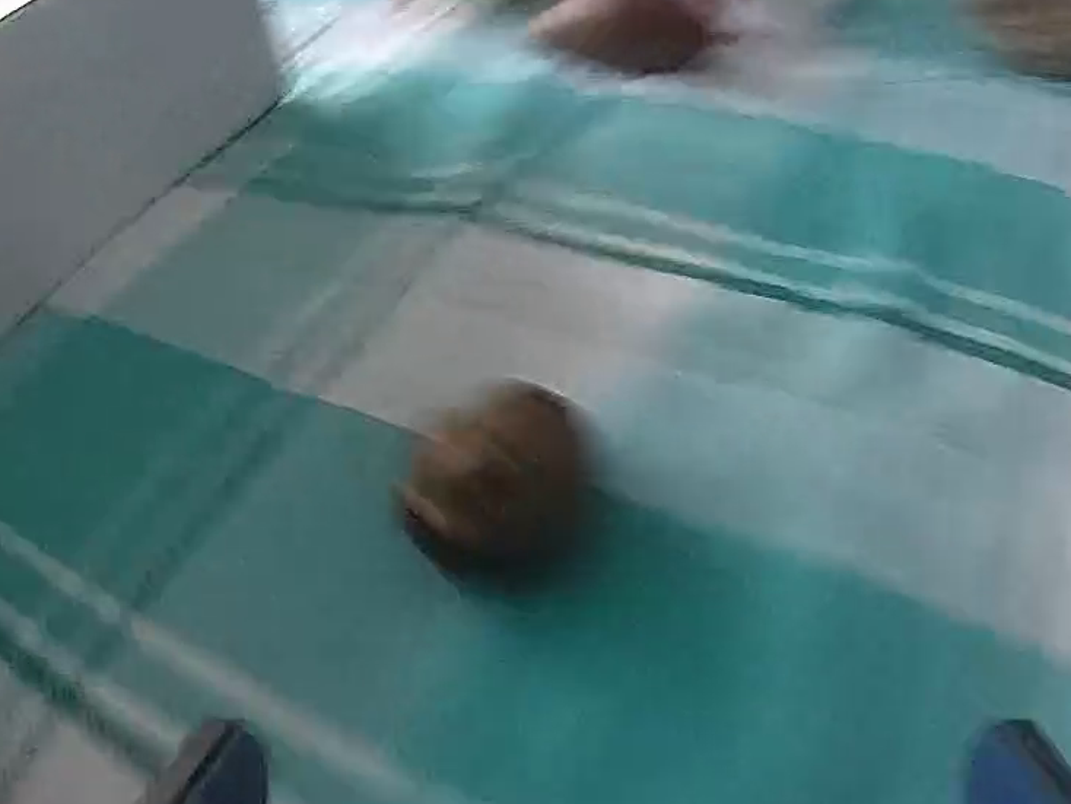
Query: Quick check: width of the avocado at column 493, row 492? Roughly is fine.
Result: 41 mm.
Query: What's the range from the camera to the avocado at column 493, row 492? Roughly is fine.
Result: 166 mm.
